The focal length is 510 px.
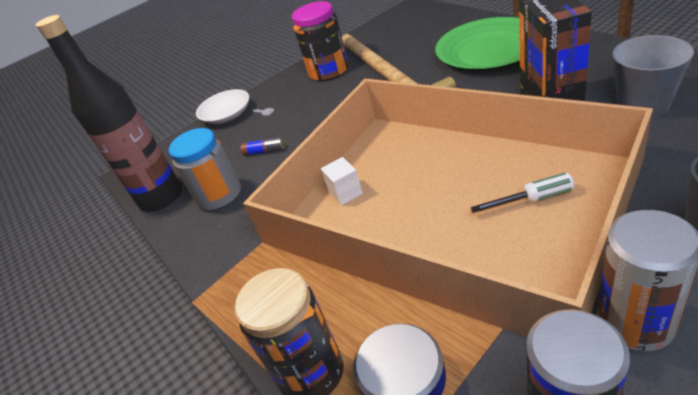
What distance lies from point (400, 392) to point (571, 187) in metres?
0.33

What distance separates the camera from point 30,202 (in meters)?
2.43

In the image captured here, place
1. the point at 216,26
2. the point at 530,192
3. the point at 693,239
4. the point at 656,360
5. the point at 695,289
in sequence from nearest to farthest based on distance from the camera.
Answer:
1. the point at 693,239
2. the point at 656,360
3. the point at 695,289
4. the point at 530,192
5. the point at 216,26

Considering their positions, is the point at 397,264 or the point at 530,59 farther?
the point at 530,59

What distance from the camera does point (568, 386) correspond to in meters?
0.34

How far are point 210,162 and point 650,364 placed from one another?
569 millimetres

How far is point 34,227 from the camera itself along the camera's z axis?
89.27 inches

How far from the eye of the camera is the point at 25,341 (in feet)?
5.75

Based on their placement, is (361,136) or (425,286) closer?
(425,286)

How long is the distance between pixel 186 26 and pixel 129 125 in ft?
11.19

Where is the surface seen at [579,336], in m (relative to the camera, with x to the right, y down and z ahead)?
(0.162, 0.098, 0.359)

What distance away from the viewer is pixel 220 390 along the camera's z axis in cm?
142.9

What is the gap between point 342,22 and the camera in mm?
3157

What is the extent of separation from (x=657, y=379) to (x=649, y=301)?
0.08 m

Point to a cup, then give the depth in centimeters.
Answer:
(650, 81), 64.6 centimeters

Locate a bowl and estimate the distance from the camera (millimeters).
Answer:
(223,107), 1001 millimeters

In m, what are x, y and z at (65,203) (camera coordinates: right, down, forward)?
(-1.311, 0.029, 2.354)

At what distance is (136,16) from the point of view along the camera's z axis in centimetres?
430.1

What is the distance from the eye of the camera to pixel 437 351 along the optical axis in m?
0.47
